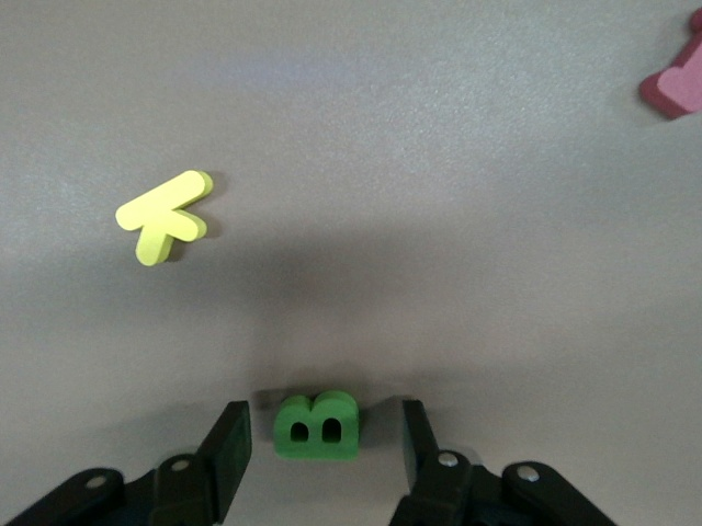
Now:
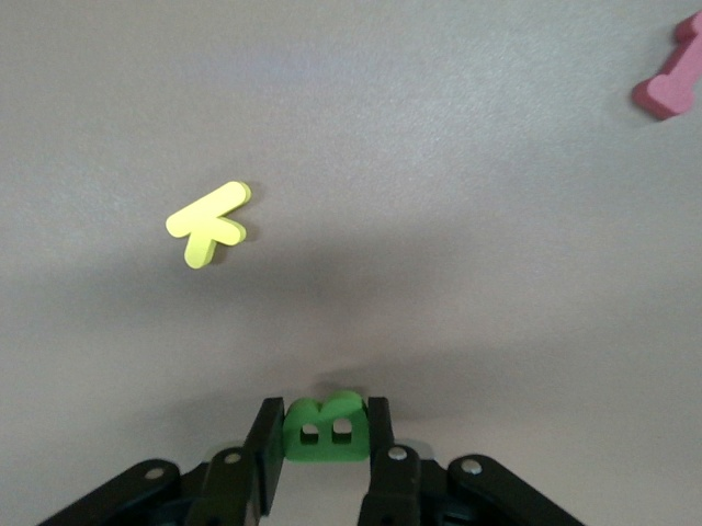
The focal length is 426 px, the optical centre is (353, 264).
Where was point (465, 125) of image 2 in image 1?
[453, 117]
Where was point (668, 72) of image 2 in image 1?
[681, 65]
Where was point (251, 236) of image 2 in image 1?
[213, 232]
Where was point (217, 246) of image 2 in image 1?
[174, 241]
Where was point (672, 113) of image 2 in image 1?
[685, 111]
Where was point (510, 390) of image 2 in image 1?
[494, 412]
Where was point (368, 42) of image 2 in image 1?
[347, 19]
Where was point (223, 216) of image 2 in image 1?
[179, 208]
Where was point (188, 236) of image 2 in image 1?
[140, 229]
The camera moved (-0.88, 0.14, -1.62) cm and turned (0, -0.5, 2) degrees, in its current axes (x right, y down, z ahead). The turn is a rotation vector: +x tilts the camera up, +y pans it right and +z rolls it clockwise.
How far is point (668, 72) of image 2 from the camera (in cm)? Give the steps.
Same point in image 1: (681, 65)
Lens distortion: small
Corrected for the turn = (681, 65) rotated by (0, 0.5, -2) degrees = (680, 52)
Shift in y = 52 - 72 = -20 px
Pixels from centre = 52 - 264 = -212 px
Depth = (focal length * move down - pixels from centre * move ahead) / shift = (426 * 0.14 - (-212) * (-1.62)) / (-20) = (59.64 - 343.44) / (-20) = -283.8 / (-20) = 14.2 cm
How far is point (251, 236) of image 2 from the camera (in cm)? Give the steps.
Same point in image 1: (213, 232)
Lens distortion: small
Corrected for the turn = (213, 232) rotated by (0, 0.5, -2) degrees = (216, 237)
Shift in x = 216 - 251 = -35 px
Pixels from centre = 216 - 353 = -137 px
Depth = (focal length * move right - pixels from centre * move ahead) / shift = (426 * (-0.88) - (-137) * (-1.62)) / (-35) = (-374.88 - 221.94) / (-35) = -596.82 / (-35) = 17.1 cm
